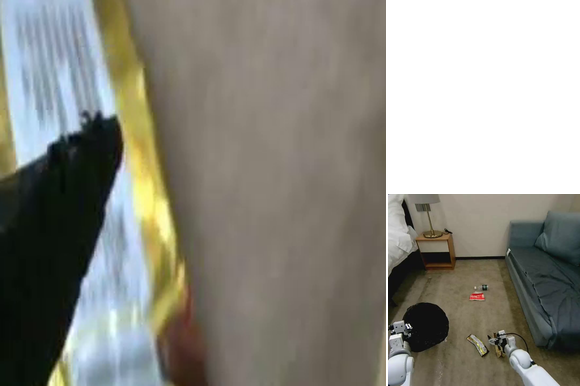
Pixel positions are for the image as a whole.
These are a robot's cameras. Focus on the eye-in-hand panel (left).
What's the range from the camera to the dark-gold wrapper at pixel (135,365)? -> Approx. 217 mm.
From where this photo was taken, how far away is the spot at pixel (211,110)? -> Approx. 256 mm.
what depth is the spot at pixel (122,43) at -> Approx. 254 mm.
how about the spot at pixel (323,117), is it farther than 500 mm from the camera -> No.
